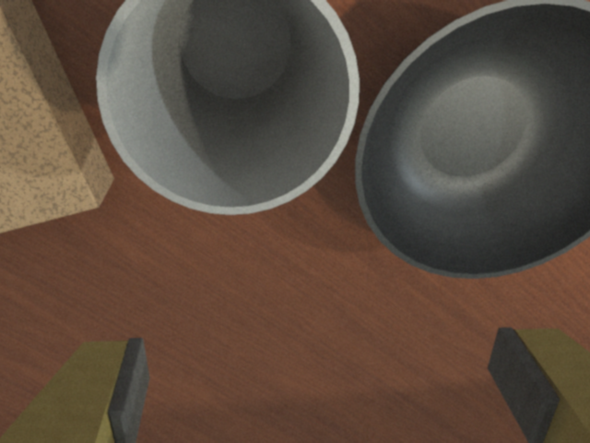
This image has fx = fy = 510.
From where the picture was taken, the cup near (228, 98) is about 250 mm away.
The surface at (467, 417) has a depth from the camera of 390 mm.
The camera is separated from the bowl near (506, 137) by 273 mm.
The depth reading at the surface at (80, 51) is 236 mm.
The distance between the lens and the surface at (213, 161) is 202 mm.
